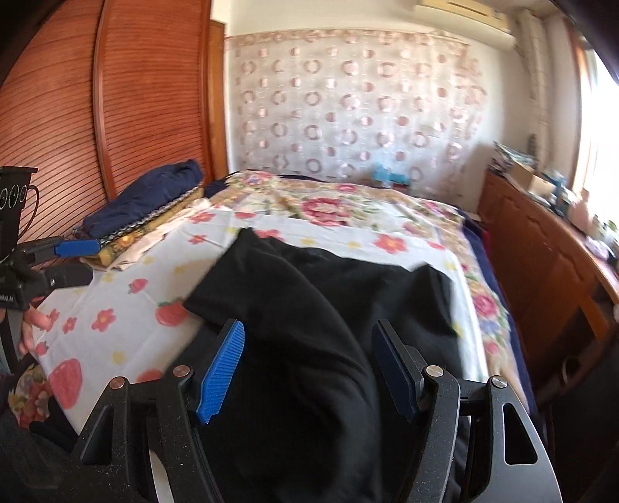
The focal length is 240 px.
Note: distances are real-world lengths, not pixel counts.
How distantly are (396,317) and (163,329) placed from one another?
277 mm

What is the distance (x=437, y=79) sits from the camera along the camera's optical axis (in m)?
1.279

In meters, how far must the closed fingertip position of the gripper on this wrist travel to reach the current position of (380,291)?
0.126

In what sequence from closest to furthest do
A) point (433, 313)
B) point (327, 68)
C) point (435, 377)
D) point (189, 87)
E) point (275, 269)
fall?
1. point (435, 377)
2. point (433, 313)
3. point (275, 269)
4. point (189, 87)
5. point (327, 68)

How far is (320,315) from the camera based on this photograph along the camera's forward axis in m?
0.195

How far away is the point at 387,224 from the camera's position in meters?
1.084

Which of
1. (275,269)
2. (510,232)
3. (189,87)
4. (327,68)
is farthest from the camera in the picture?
(327,68)

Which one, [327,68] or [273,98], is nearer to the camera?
[327,68]

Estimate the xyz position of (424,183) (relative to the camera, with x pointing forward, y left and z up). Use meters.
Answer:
(1.814, -0.989, 0.693)

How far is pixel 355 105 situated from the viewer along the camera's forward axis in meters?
1.661

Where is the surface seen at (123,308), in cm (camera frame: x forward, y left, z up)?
(28.3, 27.5, -6.5)

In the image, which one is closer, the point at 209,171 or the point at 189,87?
the point at 189,87

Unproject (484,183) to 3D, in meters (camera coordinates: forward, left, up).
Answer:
(1.598, -1.519, 0.700)

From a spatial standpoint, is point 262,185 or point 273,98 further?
point 273,98

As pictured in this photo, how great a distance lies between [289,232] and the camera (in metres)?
0.471

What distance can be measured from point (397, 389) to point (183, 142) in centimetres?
143.1

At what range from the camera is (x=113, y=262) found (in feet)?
1.108

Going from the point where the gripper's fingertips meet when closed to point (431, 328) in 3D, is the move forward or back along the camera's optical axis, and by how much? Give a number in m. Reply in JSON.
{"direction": "forward", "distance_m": 0.068}

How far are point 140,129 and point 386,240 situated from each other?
44.19 inches

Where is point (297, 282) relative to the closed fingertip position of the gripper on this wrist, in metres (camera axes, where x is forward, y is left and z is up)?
(0.098, 0.010, 0.020)

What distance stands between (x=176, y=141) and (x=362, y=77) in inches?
59.07

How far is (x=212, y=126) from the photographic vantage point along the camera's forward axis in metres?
1.242

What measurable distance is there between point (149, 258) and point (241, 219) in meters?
0.213

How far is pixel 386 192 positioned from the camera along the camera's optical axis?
54.32 inches

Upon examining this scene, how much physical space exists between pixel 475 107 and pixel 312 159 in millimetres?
1551

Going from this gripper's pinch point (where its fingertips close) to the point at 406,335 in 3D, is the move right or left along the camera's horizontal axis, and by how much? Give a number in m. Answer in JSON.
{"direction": "right", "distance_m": 0.086}

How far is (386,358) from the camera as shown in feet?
0.298
